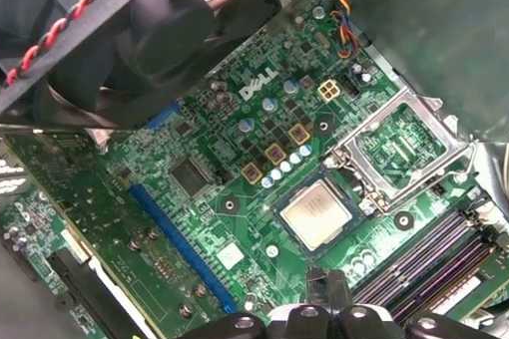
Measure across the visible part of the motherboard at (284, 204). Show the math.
Real size ≈ 17.9 cm
Opposite edges: (115, 285), (447, 126)
Size in the image = √((447 - 115)² + (285 - 126)²) = 368 px
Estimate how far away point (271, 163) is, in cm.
24.0
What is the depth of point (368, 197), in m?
0.236
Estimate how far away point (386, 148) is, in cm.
24.1
